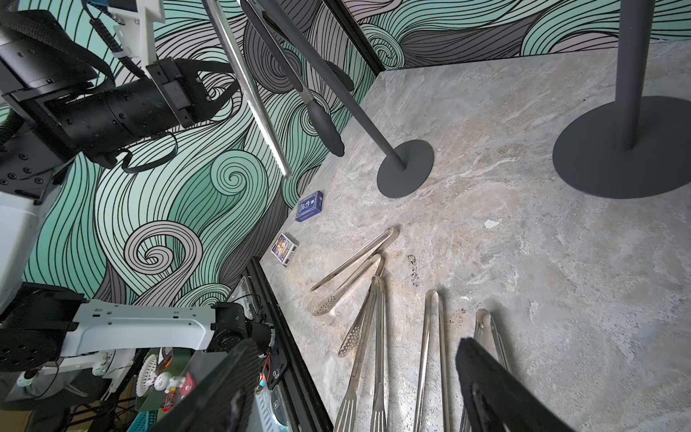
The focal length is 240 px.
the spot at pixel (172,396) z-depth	73.1 centimetres.
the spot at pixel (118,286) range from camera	64.1 centimetres.
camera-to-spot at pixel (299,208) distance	72.1 centimetres.
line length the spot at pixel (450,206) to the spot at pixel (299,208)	43.9 centimetres.
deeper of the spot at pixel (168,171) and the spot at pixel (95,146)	The spot at pixel (168,171).
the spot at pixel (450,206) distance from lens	43.2 centimetres.
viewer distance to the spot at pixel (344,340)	41.4 centimetres.
